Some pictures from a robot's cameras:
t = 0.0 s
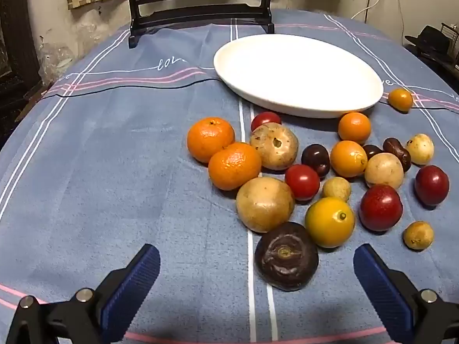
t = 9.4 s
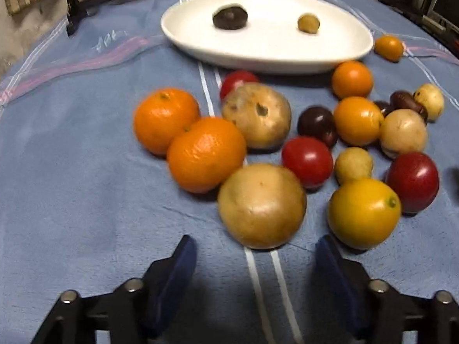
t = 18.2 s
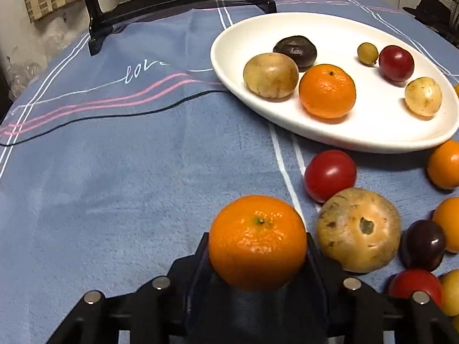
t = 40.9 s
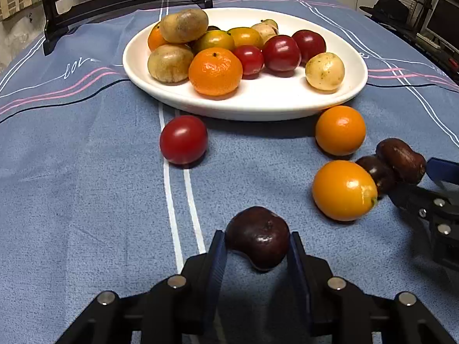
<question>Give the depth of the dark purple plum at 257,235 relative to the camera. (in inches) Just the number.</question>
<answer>4.2</answer>
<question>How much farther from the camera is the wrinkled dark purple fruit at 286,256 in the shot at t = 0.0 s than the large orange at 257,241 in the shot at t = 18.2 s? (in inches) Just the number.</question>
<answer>2.5</answer>
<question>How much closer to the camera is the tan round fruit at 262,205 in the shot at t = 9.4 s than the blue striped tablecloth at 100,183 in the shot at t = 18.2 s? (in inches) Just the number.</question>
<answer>1.6</answer>
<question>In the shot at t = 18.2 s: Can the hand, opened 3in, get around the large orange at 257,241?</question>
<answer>Yes</answer>
